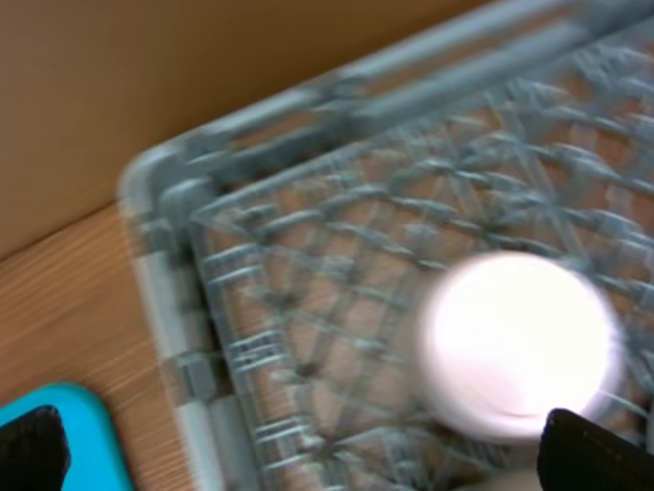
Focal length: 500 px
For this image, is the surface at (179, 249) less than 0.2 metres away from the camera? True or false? false
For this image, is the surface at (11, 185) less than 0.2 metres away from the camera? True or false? false
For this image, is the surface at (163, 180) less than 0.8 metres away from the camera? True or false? true
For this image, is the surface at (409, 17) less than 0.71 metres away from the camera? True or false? true
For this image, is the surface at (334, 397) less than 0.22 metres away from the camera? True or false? false
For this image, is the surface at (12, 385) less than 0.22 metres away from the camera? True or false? false
